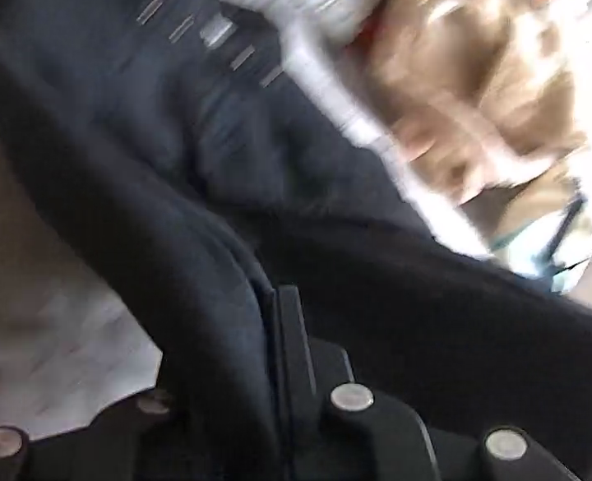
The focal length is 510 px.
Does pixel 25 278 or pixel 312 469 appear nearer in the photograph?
pixel 312 469

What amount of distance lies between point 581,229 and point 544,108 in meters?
0.30

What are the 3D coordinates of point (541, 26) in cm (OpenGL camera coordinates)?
(64.2, 52.5, -110.9)

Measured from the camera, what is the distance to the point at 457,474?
7.7 cm

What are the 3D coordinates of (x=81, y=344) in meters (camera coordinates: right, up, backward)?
(-0.142, -0.073, -0.317)

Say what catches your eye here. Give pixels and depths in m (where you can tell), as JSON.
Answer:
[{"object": "tan plush", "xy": [478, 85], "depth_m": 1.054}, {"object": "black coat", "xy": [238, 168]}]

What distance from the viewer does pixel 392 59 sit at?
1.05 meters

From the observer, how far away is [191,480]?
0.245 feet

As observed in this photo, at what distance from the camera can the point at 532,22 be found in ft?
3.53

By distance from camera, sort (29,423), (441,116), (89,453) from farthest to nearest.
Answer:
1. (441,116)
2. (29,423)
3. (89,453)

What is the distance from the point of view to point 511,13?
102.3 centimetres

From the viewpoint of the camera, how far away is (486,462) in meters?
0.07

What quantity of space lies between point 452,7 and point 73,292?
0.98m

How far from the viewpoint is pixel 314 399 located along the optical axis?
92 mm

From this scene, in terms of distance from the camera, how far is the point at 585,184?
1.07m

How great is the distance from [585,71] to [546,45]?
0.464ft

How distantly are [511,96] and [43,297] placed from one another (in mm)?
1055

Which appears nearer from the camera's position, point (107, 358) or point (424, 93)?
point (107, 358)
